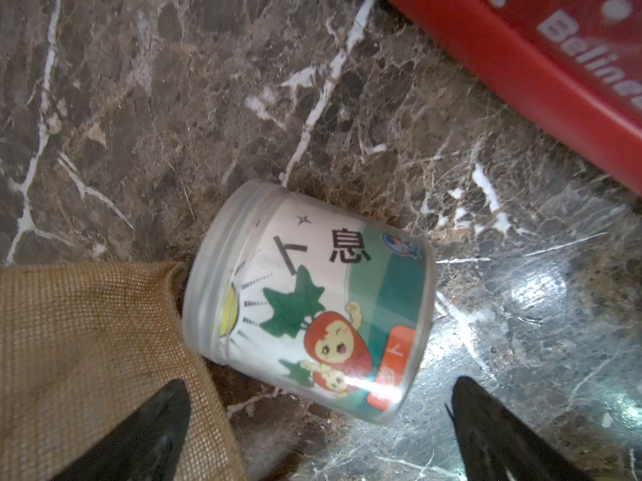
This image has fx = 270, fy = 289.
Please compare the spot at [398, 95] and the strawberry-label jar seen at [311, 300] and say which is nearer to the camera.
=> the strawberry-label jar seen at [311, 300]
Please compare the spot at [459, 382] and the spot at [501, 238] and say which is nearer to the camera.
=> the spot at [459, 382]
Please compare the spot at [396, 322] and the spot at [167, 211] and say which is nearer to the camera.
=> the spot at [396, 322]
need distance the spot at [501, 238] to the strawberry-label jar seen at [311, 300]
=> about 11.9 centimetres
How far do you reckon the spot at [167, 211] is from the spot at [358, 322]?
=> about 15.7 centimetres
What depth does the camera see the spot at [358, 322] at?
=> about 9.6 centimetres
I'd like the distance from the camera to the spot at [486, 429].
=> about 7.7 centimetres
